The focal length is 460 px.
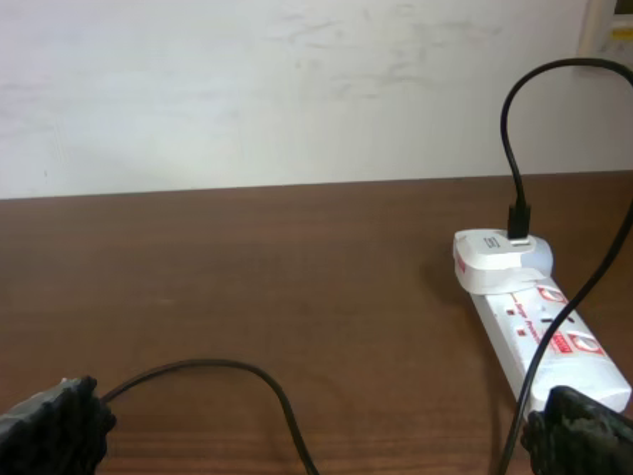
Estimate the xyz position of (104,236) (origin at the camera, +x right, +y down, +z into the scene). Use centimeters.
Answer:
(-24.1, -0.2, 53.0)

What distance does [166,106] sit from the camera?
22.76 inches

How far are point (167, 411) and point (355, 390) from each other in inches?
4.97

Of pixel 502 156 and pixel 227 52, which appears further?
pixel 502 156

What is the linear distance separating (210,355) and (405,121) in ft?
1.278

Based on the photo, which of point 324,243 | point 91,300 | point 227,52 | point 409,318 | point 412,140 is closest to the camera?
point 409,318

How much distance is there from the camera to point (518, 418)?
11.00 inches

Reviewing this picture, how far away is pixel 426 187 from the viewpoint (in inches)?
23.81

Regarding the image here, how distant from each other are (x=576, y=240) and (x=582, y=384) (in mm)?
236

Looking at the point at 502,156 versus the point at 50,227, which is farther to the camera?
the point at 502,156

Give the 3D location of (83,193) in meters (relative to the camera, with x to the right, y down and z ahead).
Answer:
(-0.317, -0.060, 0.633)

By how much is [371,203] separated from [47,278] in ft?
1.188

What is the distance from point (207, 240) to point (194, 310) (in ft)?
0.404

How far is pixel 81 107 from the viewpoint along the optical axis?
57.6cm

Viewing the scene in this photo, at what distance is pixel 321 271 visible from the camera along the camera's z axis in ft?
1.456

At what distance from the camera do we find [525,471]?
0.258 metres

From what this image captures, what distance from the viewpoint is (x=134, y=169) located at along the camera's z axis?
618 millimetres

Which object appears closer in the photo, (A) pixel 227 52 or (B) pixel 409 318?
(B) pixel 409 318

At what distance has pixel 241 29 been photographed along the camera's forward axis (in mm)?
536

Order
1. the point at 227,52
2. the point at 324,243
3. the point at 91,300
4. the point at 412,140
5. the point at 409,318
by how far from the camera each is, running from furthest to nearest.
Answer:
1. the point at 412,140
2. the point at 227,52
3. the point at 324,243
4. the point at 91,300
5. the point at 409,318

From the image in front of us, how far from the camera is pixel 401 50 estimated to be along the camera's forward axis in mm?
548

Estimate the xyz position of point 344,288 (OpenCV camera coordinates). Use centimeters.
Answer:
(2.5, 4.6, 41.9)

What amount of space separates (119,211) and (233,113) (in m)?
0.190
